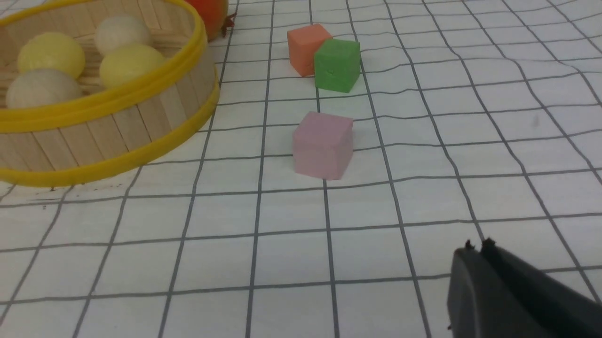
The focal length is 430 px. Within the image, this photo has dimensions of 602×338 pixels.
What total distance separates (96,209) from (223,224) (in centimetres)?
9.8

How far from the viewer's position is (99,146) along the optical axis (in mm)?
312

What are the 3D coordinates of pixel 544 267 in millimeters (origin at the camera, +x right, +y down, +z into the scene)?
(133, 52, 244)

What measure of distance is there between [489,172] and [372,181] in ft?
0.270

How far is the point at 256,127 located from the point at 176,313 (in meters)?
0.174

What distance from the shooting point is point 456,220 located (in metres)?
0.273

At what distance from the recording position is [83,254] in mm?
279

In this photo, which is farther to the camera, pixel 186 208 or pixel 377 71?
pixel 377 71

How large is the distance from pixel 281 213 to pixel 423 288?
10.4 centimetres

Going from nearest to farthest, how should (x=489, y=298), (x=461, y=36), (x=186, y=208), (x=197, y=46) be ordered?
1. (x=489, y=298)
2. (x=186, y=208)
3. (x=197, y=46)
4. (x=461, y=36)

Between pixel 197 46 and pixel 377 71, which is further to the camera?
pixel 377 71

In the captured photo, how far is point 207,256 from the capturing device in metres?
0.268

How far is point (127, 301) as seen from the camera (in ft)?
0.818

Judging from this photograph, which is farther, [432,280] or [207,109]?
[207,109]

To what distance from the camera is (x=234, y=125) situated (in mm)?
369

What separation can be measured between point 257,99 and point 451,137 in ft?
0.577

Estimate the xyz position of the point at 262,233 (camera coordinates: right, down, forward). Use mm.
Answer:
(-31, 37, 278)

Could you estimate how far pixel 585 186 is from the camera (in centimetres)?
28.6

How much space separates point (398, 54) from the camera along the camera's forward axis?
433 mm

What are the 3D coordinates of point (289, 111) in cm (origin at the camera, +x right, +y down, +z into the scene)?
(-1.9, -5.7, 37.6)

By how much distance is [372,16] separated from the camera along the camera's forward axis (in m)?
0.499

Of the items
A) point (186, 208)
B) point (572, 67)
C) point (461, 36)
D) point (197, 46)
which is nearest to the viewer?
point (186, 208)

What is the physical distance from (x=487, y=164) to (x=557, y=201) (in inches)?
2.01
